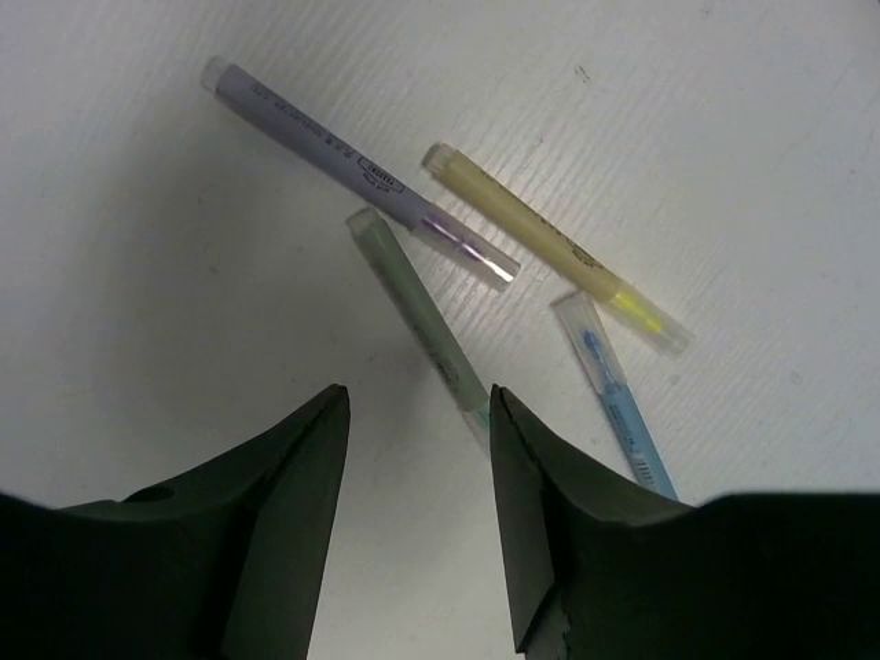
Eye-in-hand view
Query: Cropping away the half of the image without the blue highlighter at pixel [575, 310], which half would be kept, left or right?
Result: right
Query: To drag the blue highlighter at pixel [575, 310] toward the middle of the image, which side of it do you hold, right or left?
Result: left
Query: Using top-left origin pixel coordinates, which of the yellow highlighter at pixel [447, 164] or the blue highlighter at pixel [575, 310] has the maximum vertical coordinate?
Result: the blue highlighter
